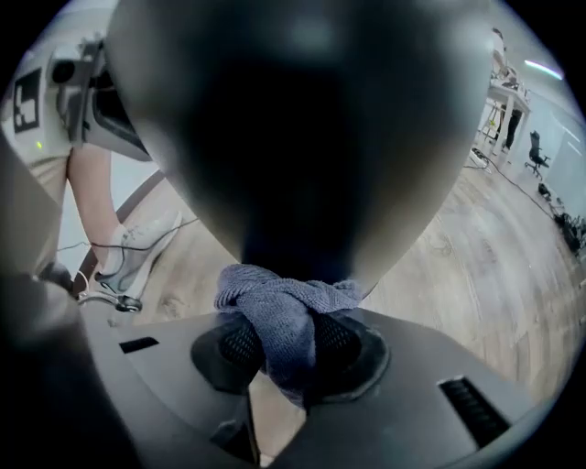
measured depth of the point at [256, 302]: 6.8 cm
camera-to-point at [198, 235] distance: 31.7 cm
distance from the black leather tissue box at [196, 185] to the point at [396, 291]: Can't see any black leather tissue box
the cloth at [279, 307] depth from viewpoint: 6.8 cm
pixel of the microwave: Not found
